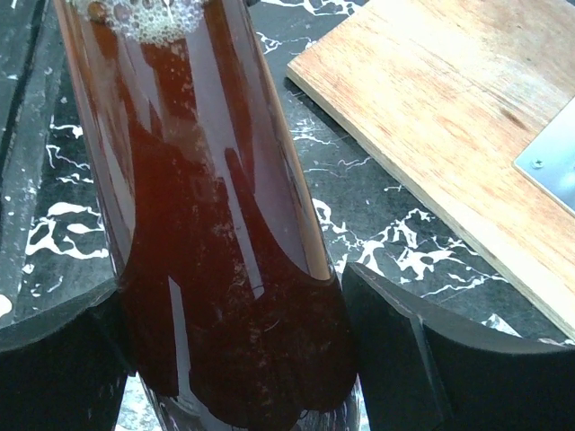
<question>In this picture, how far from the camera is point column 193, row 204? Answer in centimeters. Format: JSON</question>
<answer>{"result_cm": 8.3}</answer>
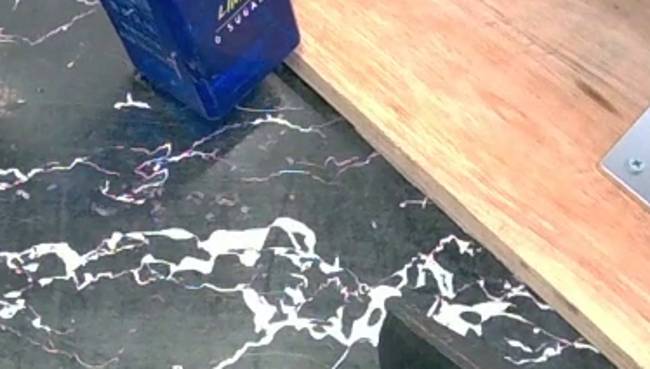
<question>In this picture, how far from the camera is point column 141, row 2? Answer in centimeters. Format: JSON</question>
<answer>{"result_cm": 28.2}</answer>
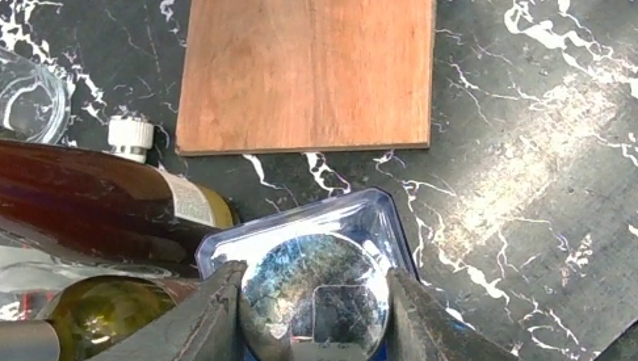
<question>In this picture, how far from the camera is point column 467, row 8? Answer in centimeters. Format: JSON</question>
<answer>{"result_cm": 44.7}</answer>
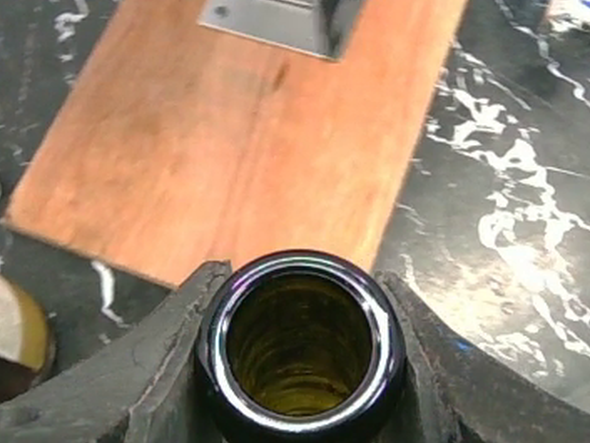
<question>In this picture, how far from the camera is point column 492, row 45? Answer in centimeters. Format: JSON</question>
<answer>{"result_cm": 47.6}</answer>
